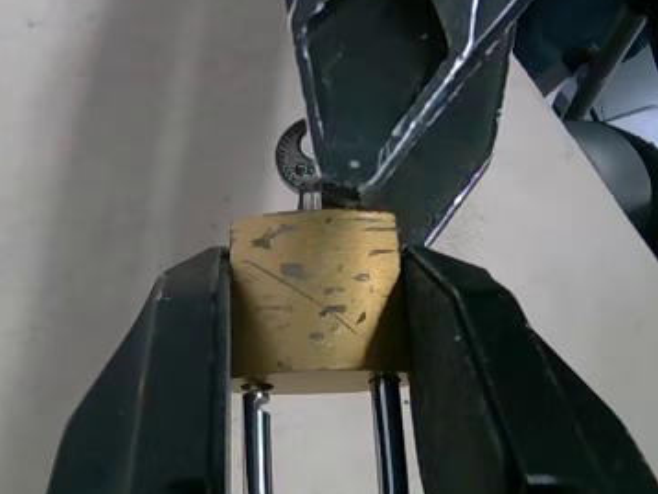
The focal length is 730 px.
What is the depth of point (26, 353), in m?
0.170
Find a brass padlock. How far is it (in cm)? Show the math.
Position in the image: (318, 325)
Edges: (245, 399), (400, 397)
Size in pixels = √((400 − 245)² + (399 − 397)²) = 155 px
Actual size ≈ 1.9 cm
Depth = focal length × actual size / size in pixels = 730 × 1.9 / 155 = 8.9 cm
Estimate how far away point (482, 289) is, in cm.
7.6
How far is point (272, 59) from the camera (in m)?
0.229
